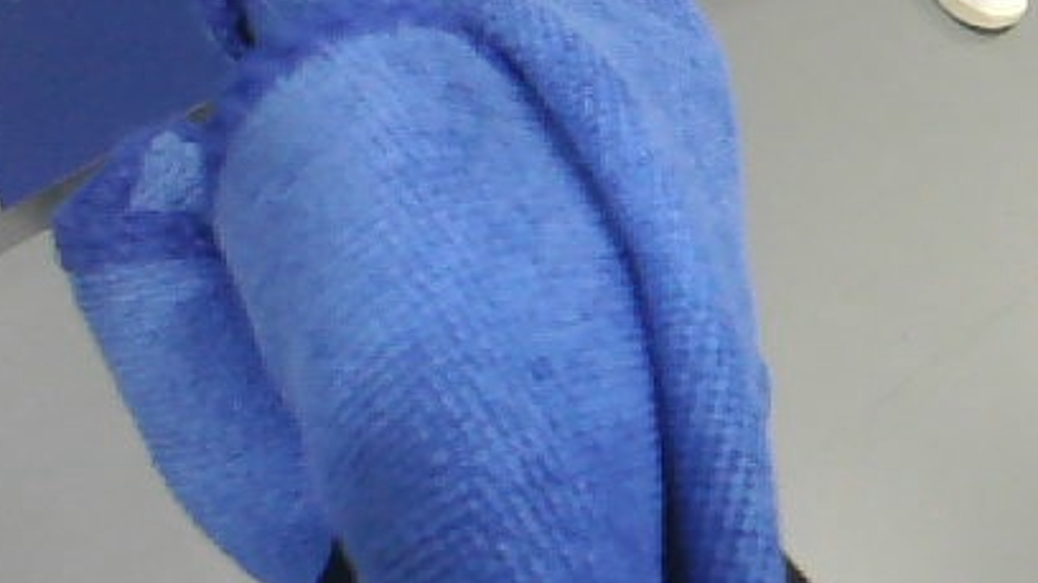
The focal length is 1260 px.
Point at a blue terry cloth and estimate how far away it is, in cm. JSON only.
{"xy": [418, 311], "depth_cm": 9.6}
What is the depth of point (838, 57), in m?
1.51
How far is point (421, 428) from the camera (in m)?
0.09
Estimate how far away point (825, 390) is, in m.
1.26
